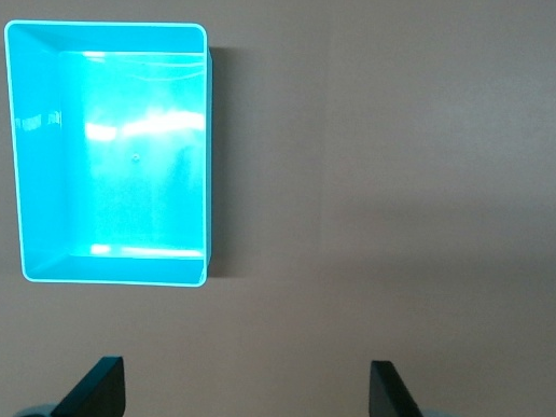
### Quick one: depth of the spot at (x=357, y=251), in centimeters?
62.5

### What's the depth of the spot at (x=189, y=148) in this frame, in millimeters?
602

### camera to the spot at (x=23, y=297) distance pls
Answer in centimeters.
62.9

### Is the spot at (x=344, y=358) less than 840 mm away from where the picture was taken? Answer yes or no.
Yes

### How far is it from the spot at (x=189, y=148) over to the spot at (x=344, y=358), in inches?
15.6

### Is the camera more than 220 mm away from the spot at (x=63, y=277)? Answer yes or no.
Yes

